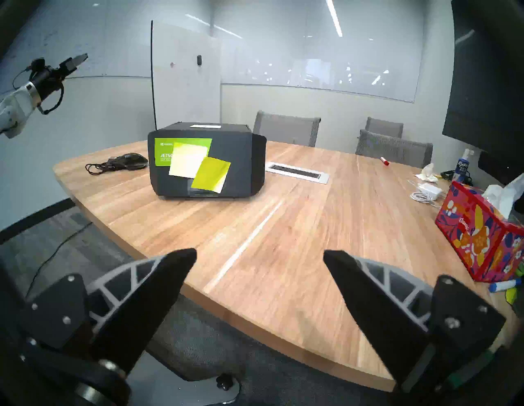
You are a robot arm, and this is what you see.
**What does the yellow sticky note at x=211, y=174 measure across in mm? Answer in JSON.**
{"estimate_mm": 64}

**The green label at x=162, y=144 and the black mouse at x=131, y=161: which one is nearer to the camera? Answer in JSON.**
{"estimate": "green label"}

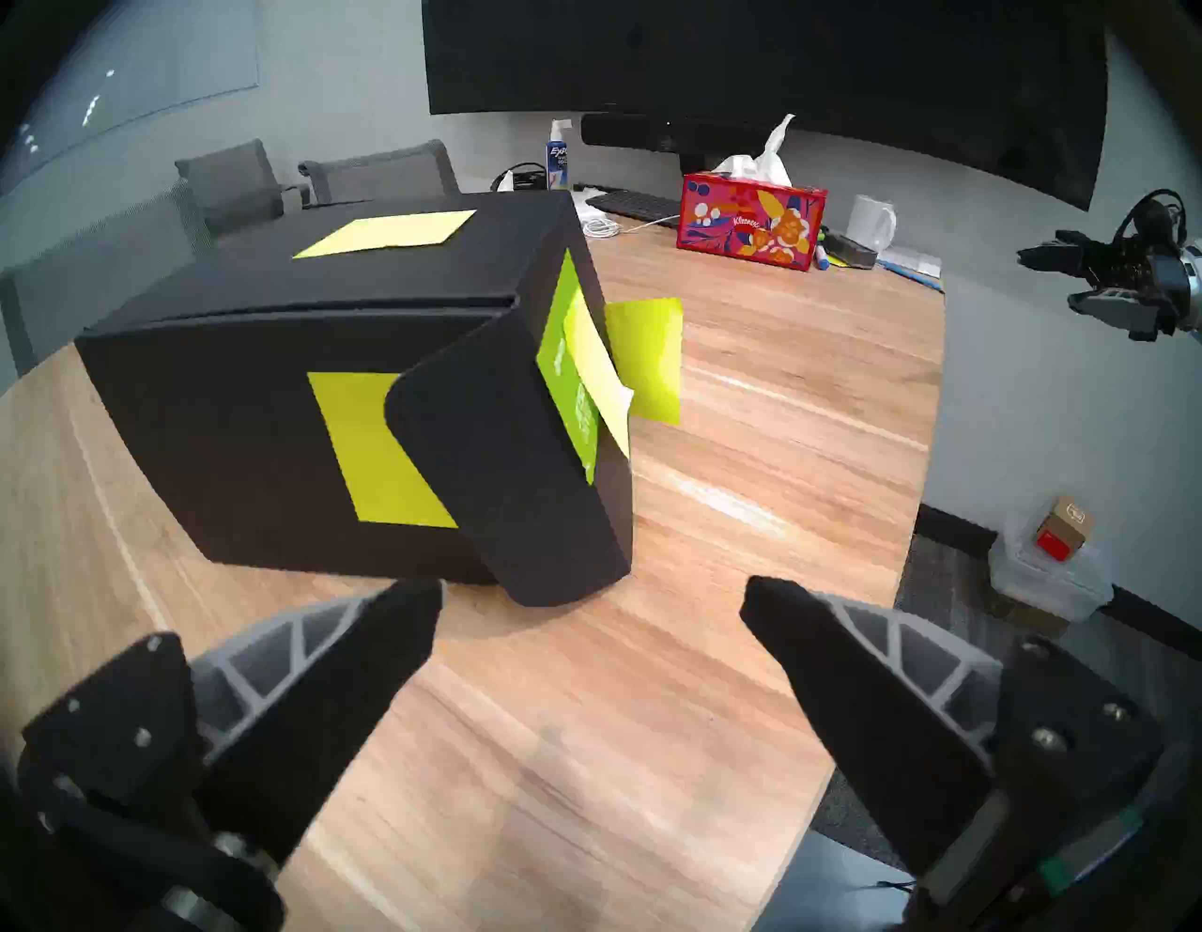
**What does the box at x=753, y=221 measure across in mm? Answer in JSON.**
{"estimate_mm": 117}

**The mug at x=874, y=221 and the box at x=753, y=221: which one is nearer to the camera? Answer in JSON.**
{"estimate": "box"}

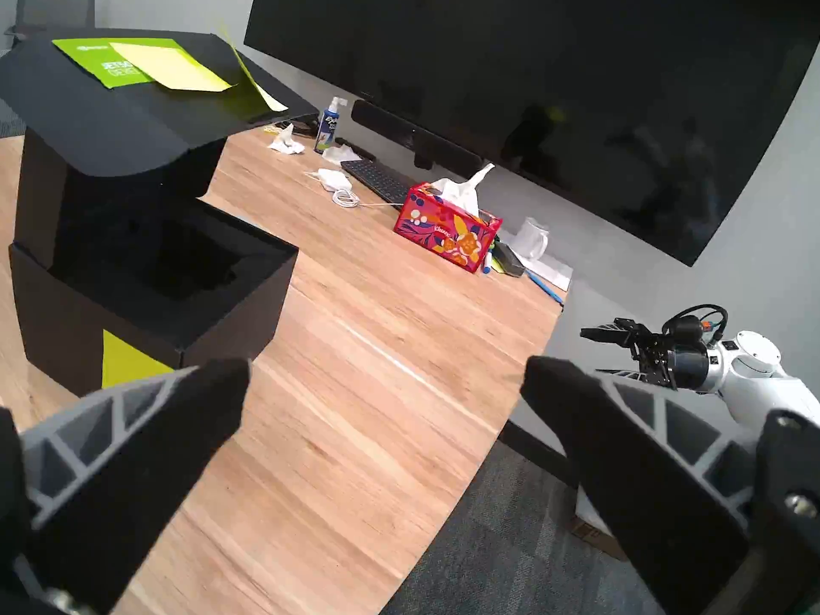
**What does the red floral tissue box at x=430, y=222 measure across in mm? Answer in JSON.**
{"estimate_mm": 121}

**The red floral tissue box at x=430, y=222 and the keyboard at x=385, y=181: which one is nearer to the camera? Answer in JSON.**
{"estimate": "red floral tissue box"}

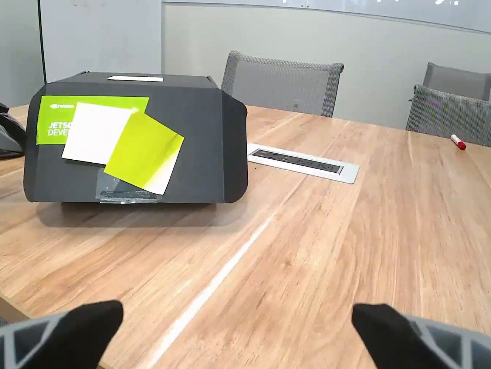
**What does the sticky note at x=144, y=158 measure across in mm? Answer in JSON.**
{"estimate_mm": 75}

